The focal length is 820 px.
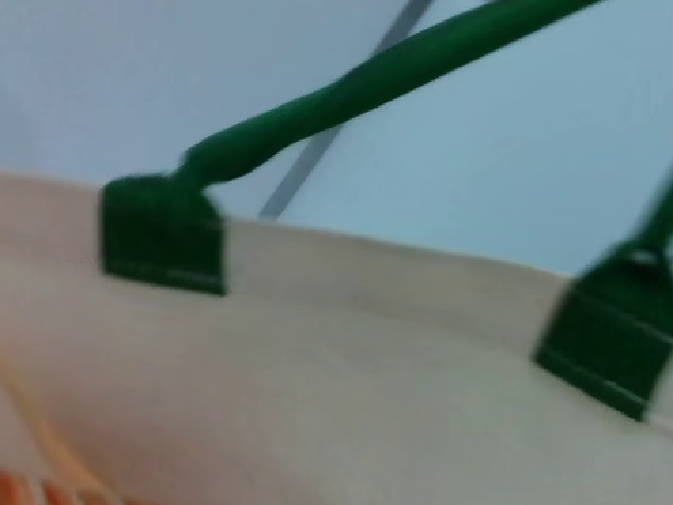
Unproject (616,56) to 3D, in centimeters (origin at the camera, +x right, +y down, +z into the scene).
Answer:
(17.5, -12.2, 51.5)

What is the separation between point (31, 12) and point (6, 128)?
0.09 m

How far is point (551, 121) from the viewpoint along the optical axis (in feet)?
1.76

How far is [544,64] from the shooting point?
0.55 m

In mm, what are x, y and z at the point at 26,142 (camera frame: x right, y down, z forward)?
(-246, -87, 671)

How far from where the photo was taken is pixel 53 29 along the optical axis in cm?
63.8

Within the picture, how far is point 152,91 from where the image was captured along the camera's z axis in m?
0.68

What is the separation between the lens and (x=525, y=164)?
543 mm

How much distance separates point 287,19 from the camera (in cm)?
67.9

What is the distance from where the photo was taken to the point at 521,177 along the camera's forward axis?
0.54 metres

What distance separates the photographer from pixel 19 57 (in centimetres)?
63.9

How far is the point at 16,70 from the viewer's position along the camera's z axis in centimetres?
64.3

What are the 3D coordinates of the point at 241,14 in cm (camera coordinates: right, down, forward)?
(-7.6, -19.0, 66.8)
